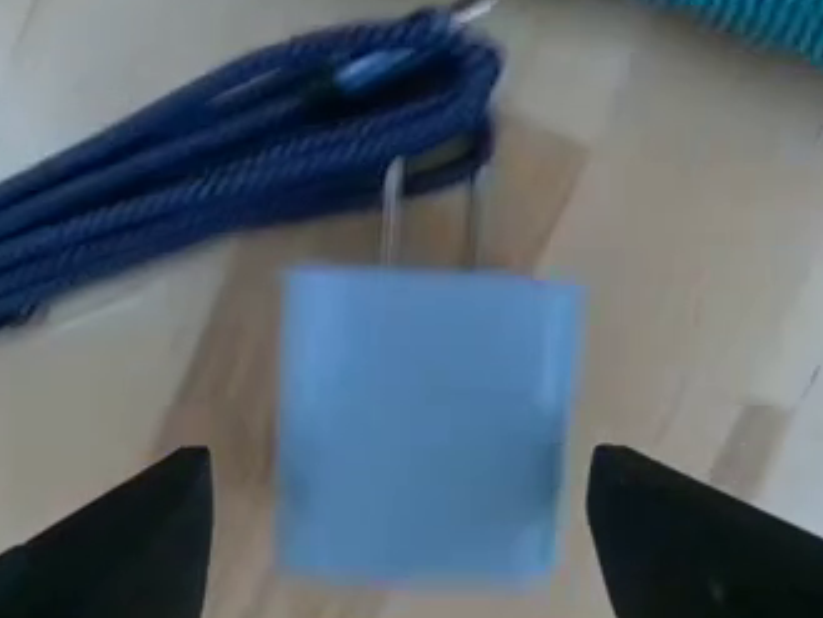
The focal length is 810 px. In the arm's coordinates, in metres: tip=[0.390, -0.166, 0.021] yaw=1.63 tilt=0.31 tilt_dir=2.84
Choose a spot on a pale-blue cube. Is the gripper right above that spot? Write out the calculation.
Pale-blue cube: pixel (424, 426)
Where the gripper would land: (406, 480)
Error right in the image ≈ 0.002 m
Error up in the image ≈ 0.007 m
Image right, in the arm's axes = (cos(yaw), sin(yaw)) = (cos(1.63), sin(1.63)) = (-0.059, 0.998)
Image up, in the arm's axes = (-sin(yaw), cos(yaw)) = (-0.998, -0.059)
Move = error right × image right + error up × image up = 0.002 × (-0.059, 0.998) + 0.007 × (-0.998, -0.059) = (-0.007, 0.002) m
Goal = tip + move = (0.390, -0.166) + (-0.007, 0.002) = (0.383, -0.164) m
Length of the move = √((-0.007)² + 0.002²) = 0.007 m
Lined up (within 0.02 m)? 0.007 < 0.02, so yes
